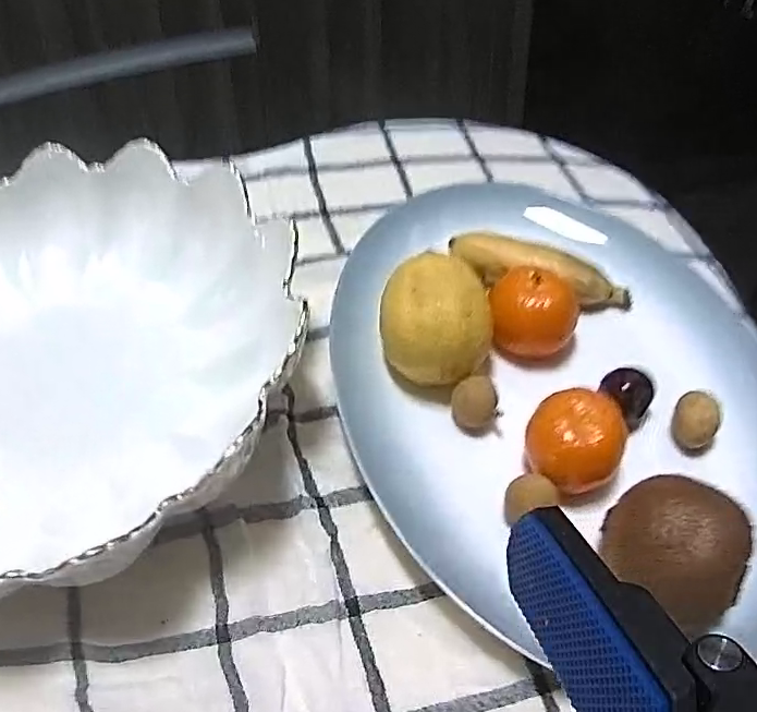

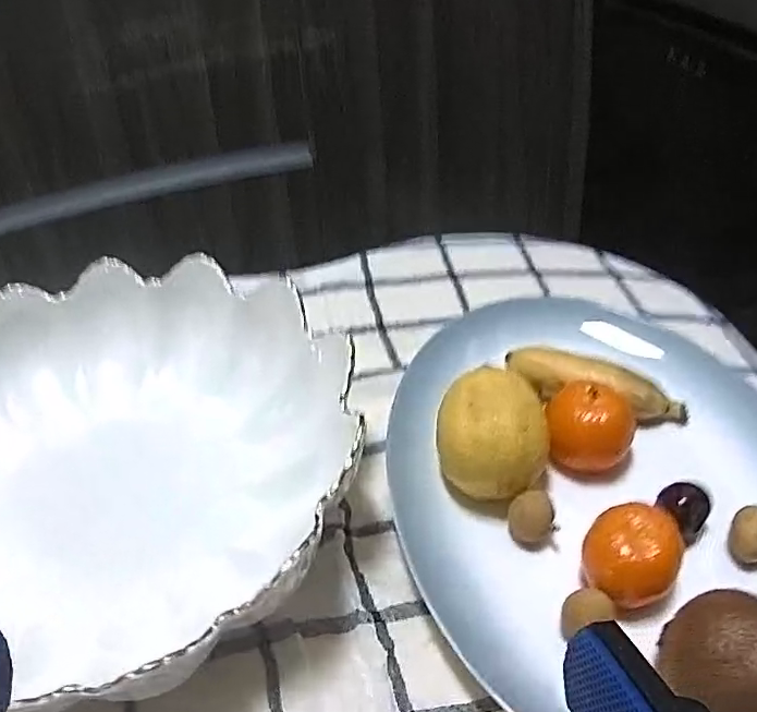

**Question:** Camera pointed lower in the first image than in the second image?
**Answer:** yes

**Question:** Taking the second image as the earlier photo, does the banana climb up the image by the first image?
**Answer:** yes

